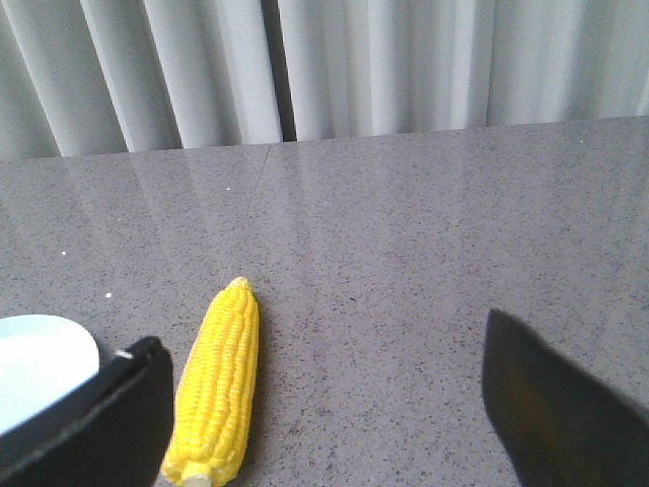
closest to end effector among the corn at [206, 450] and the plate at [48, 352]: the corn
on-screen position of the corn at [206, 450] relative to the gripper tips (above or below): below
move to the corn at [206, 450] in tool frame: 6.8 cm left, 14.3 cm down, 12.3 cm forward
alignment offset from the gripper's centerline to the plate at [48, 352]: 23.0 cm left, 16.8 cm down
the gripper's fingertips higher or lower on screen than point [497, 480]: higher
